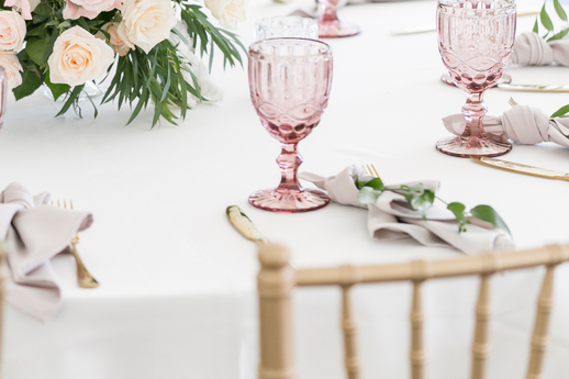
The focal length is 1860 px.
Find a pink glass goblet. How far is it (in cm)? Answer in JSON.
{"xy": [289, 111], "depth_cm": 178.0}
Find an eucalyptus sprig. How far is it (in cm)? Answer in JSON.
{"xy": [427, 200], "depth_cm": 170.4}
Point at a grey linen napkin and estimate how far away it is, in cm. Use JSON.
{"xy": [410, 219], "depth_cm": 171.1}
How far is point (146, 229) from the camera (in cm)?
175.4
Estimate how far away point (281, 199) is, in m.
1.80
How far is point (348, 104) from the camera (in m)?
2.10
